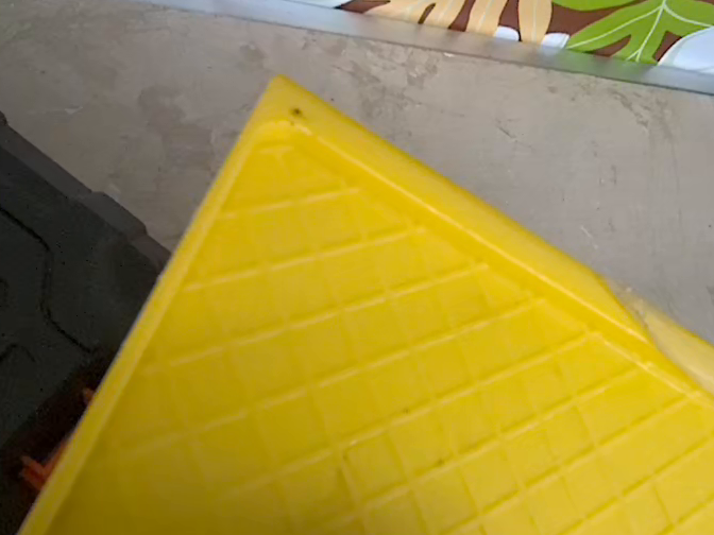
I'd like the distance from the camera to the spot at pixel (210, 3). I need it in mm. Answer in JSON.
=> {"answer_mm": 447}
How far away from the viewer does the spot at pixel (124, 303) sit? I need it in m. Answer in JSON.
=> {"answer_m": 0.260}
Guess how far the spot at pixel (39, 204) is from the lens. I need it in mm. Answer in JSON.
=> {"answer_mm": 266}
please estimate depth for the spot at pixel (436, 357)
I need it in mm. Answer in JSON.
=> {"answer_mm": 126}
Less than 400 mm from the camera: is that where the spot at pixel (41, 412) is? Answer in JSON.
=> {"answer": true}
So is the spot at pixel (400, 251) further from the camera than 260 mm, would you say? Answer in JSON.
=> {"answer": false}
